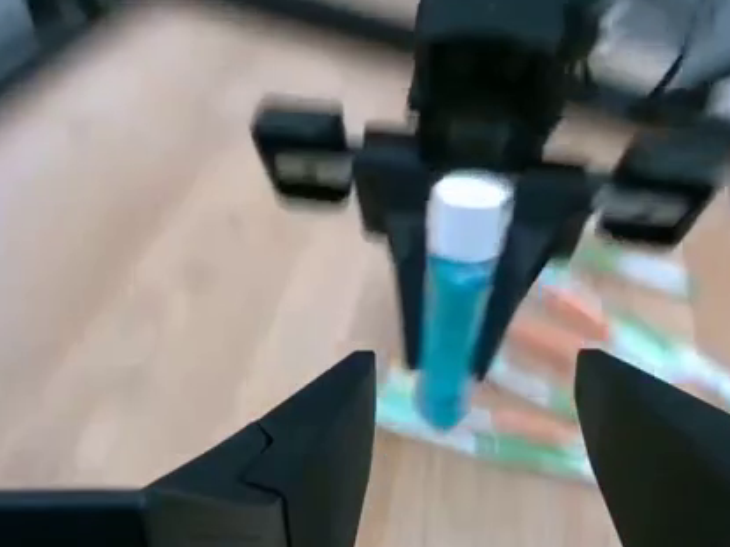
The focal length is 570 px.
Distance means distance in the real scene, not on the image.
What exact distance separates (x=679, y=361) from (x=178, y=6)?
540 mm

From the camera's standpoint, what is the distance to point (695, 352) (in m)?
0.37

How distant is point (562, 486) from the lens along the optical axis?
30.2 cm

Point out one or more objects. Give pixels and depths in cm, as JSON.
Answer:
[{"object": "held tube", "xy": [456, 291], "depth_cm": 17.4}]

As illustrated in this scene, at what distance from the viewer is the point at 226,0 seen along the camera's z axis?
57.7 cm

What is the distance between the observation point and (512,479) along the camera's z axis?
30.3 cm

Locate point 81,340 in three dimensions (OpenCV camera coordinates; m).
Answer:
(-0.155, 0.037, 0.329)

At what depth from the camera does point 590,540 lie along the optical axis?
0.28 meters

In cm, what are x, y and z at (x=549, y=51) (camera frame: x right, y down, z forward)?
(5.9, -7.1, 17.6)

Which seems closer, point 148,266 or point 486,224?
point 486,224

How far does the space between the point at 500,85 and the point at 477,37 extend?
34 mm

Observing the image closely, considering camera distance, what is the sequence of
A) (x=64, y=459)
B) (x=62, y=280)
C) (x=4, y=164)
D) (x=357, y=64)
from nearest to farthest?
1. (x=64, y=459)
2. (x=62, y=280)
3. (x=4, y=164)
4. (x=357, y=64)

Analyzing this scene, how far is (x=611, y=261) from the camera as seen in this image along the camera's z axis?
1.366 feet

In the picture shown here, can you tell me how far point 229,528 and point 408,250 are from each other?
16.6 cm

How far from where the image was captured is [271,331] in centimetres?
34.5

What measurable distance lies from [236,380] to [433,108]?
19.0 centimetres

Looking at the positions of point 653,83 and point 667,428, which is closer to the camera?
point 667,428

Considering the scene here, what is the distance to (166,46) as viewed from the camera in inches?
20.39
